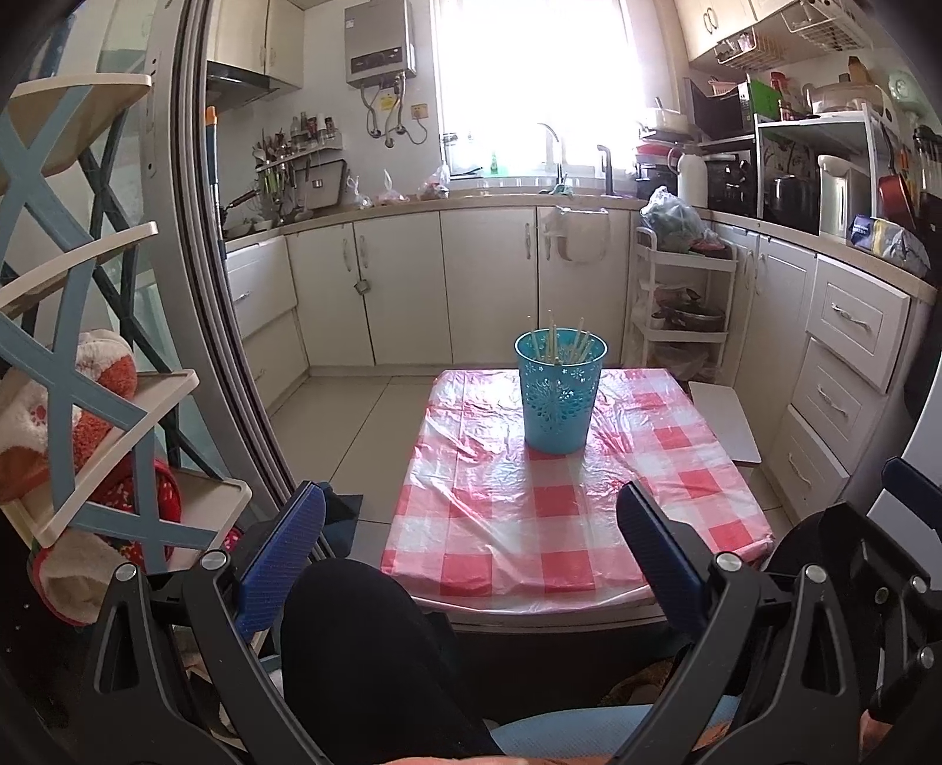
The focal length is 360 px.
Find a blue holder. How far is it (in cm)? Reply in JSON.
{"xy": [559, 399], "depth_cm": 47.3}
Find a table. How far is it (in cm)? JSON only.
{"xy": [694, 511], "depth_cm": 38.6}
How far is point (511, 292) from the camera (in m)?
1.41
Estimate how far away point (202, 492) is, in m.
0.37
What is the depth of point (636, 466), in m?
0.48
